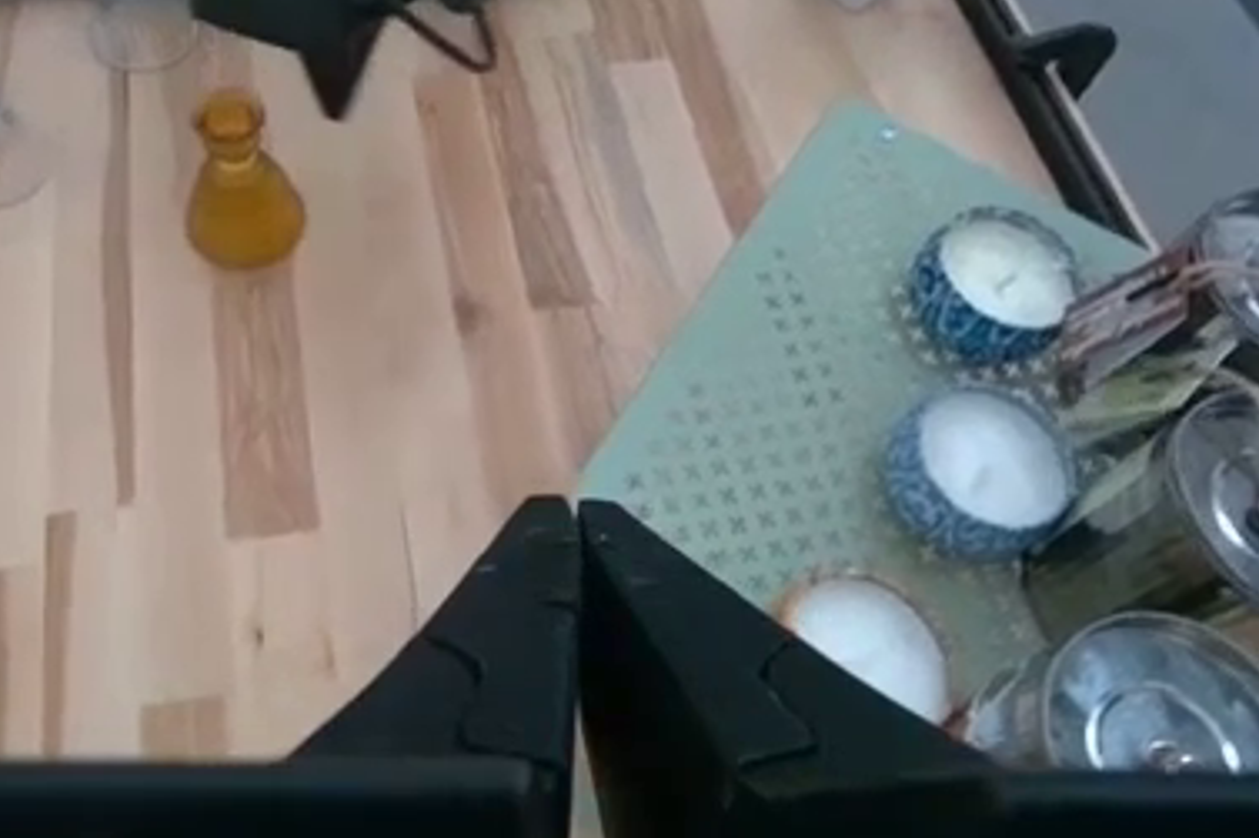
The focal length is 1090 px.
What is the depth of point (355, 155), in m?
0.665
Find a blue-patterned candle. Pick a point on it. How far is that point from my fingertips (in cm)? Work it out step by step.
Where the fingertips would meet: at (576, 543), depth ≈ 10.9 cm
Blue-patterned candle: at (993, 272), depth ≈ 42.4 cm
Forward = object depth − fingertip depth = 42.4 − 10.9 = 31.5 cm
Right of the fingertips ≈ 19.5 cm
Down from the fingertips ≈ -5.3 cm
Distance = √(forward² + right² + down²) = √(31.5² + 19.5² + (-5.3)²) = 37.4 cm
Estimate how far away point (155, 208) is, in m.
0.636
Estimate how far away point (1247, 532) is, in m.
0.311
